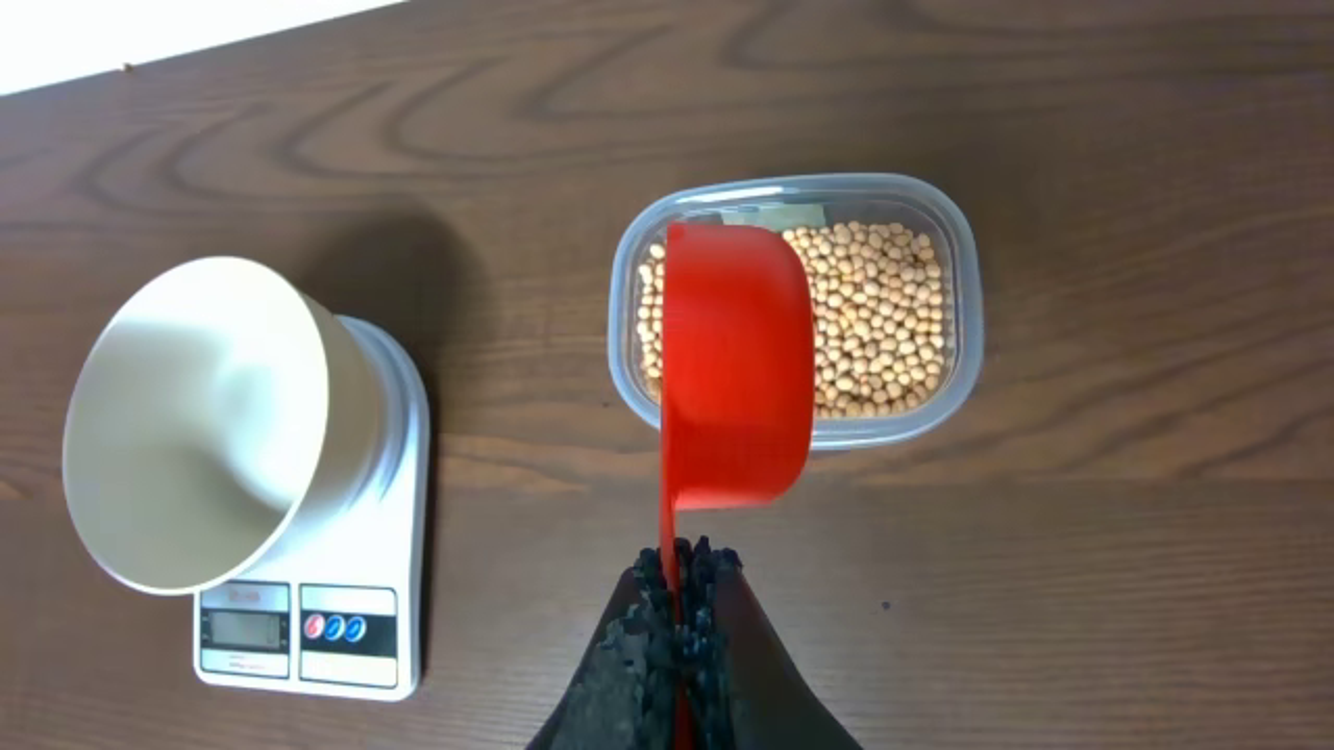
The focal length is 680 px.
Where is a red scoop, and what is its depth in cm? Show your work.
Pixel: (734, 386)
Edge pixels: (663, 420), (809, 423)
Size in the image = sqrt((809 - 663)^2 + (423 - 420)^2) = 146 px
Real size ≈ 2.2 cm
Distance = focal length * real size / size in the image = 680 * 2.2 / 146 = 10.2 cm
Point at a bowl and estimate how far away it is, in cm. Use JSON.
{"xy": [196, 417], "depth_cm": 40.1}
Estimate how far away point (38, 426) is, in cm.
50.2
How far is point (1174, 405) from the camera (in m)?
0.312
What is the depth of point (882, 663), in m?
0.323
